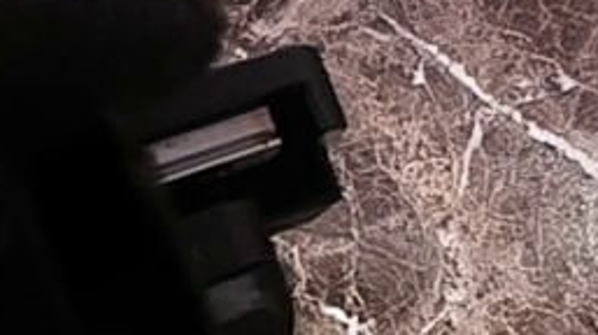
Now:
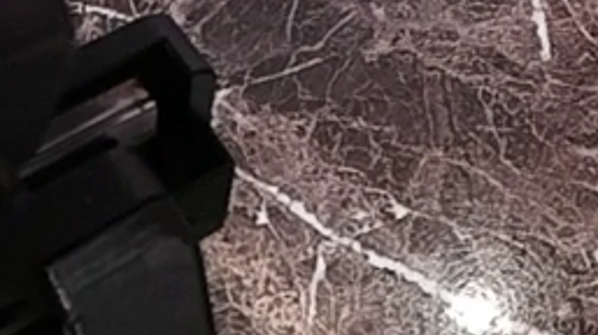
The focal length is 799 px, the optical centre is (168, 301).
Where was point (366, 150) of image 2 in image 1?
[535, 14]
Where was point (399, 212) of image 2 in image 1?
[565, 84]
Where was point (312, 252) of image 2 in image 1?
[470, 118]
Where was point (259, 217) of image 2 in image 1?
[416, 76]
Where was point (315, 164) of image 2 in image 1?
[479, 24]
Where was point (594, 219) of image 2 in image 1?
out of view
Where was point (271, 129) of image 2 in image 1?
out of view
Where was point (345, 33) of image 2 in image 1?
out of view
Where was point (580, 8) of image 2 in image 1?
out of view
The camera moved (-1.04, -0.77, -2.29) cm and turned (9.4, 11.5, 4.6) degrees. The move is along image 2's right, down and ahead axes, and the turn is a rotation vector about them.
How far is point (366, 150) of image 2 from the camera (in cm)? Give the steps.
Match in image 1: (535, 14)
Lens distortion: too large to triangulate
Estimated depth ~ 36.8 cm
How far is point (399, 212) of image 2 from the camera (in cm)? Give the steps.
Match in image 1: (565, 84)
Lens distortion: too large to triangulate
Estimated depth ~ 34.7 cm
